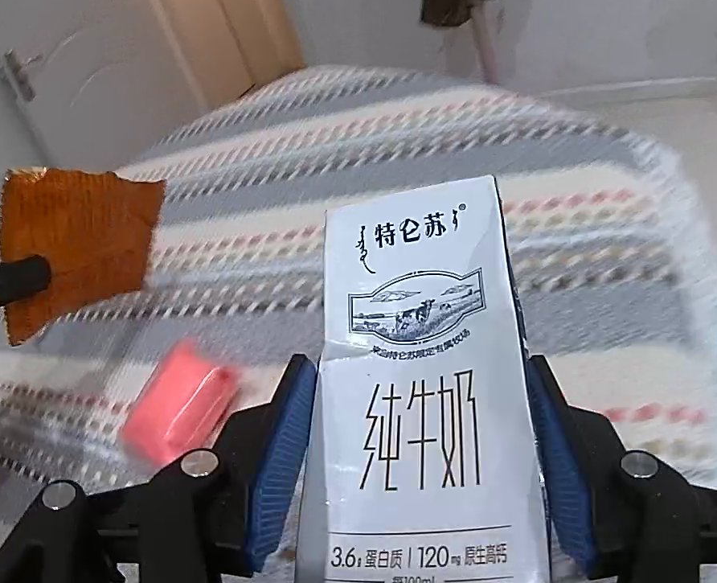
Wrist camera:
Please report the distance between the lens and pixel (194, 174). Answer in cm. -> Approx. 41.6 cm.
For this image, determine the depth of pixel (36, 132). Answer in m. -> Approx. 1.395 m.
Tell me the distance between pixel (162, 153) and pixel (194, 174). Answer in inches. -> Approx. 4.0 in.
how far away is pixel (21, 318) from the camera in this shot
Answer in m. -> Approx. 0.236 m.
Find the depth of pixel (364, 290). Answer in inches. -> Approx. 5.4 in.
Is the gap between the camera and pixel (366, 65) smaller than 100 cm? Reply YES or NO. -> NO.
